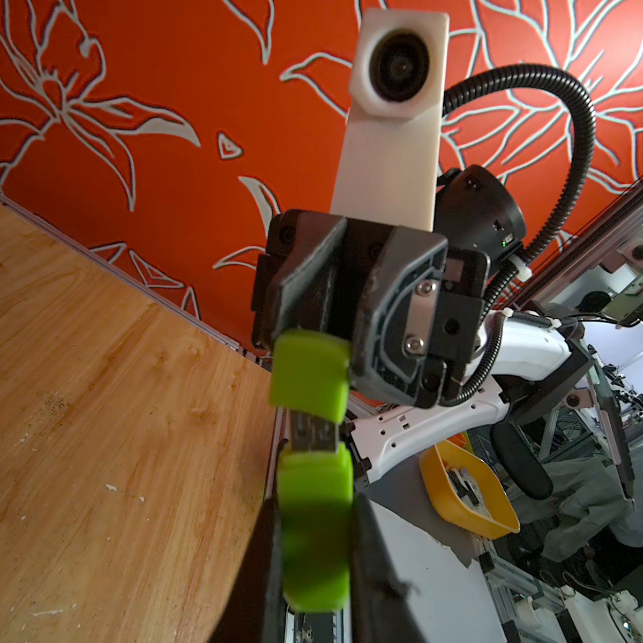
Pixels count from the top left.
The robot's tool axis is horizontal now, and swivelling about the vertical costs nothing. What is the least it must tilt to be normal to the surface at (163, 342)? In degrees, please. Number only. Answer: 90
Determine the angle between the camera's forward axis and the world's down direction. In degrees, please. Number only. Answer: 66
